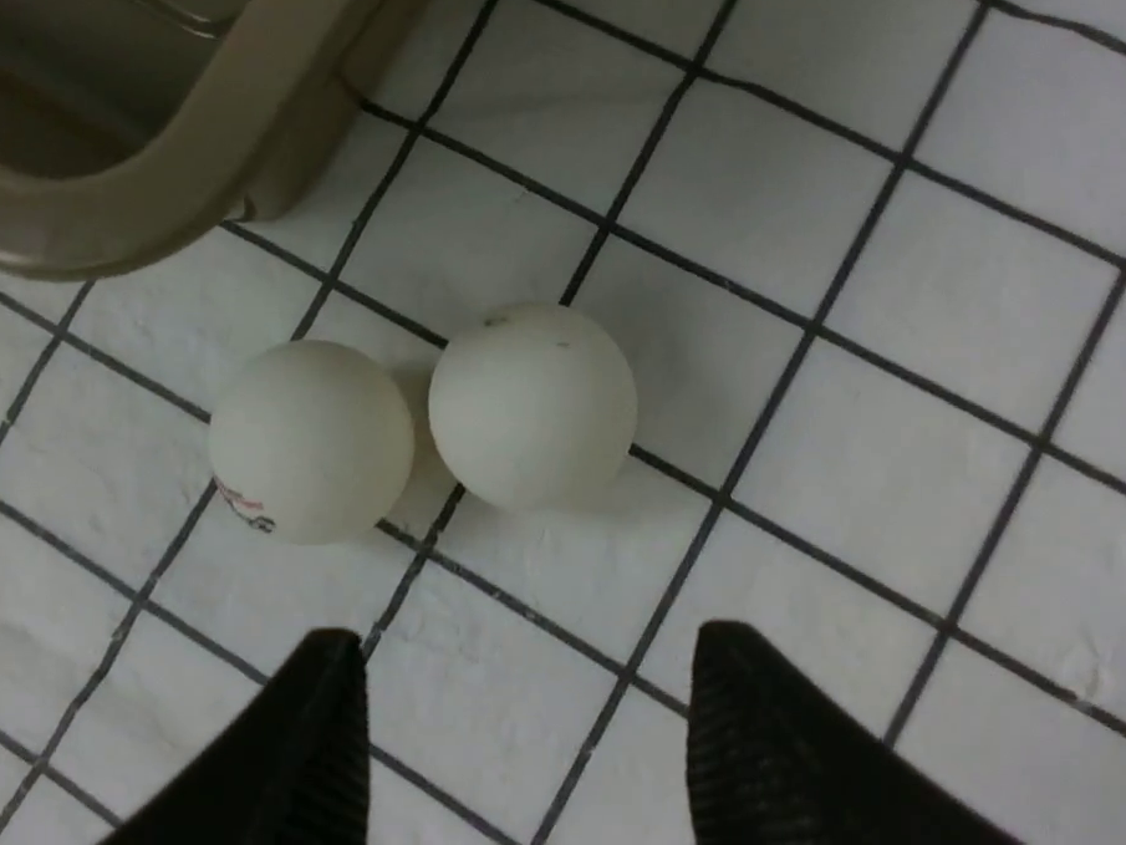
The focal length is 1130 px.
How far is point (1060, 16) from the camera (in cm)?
23.7
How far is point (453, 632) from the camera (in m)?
0.232
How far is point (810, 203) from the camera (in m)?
0.238
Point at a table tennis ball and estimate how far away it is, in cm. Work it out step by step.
Location: (310, 432)
Edges: (209, 442), (413, 442)
Apparent size = 413 − 209 = 204 px
Real size ≈ 3.8 cm
Depth = focal length × real size / apparent size = 1130 × 3.8 / 204 = 21.0 cm
